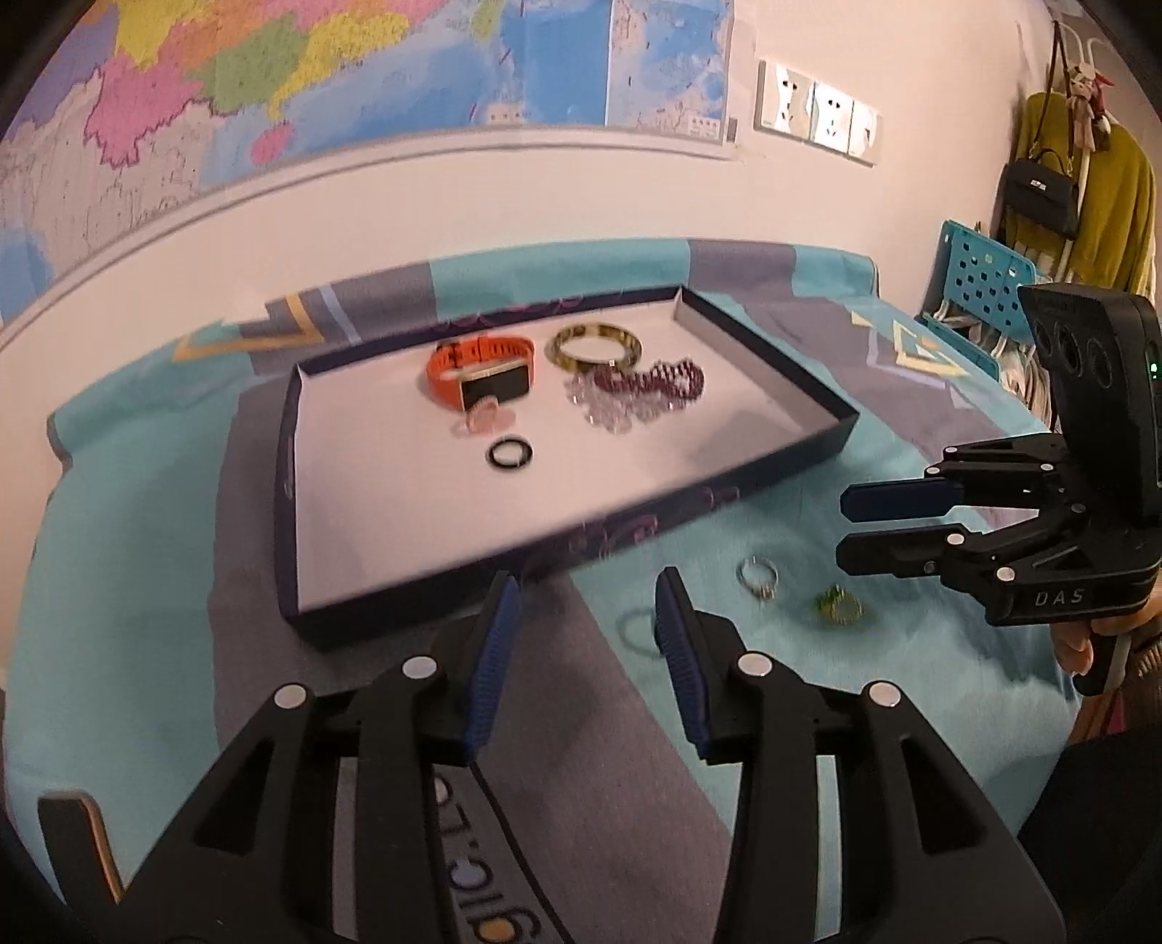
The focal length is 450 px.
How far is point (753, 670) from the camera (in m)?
0.074
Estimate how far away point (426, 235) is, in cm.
31.5
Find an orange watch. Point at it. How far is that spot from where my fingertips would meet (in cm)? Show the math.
Where the fingertips would meet: at (584, 585), depth ≈ 13.1 cm
Orange watch: at (506, 375), depth ≈ 24.5 cm
Forward = object depth - fingertip depth = 24.5 - 13.1 = 11.4 cm
Right of the fingertips ≈ -4.4 cm
Down from the fingertips ≈ -8.8 cm
Distance = sqrt(forward^2 + right^2 + down^2) = sqrt(11.4^2 + (-4.4)^2 + (-8.8)^2) = 15.1 cm
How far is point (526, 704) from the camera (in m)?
0.140
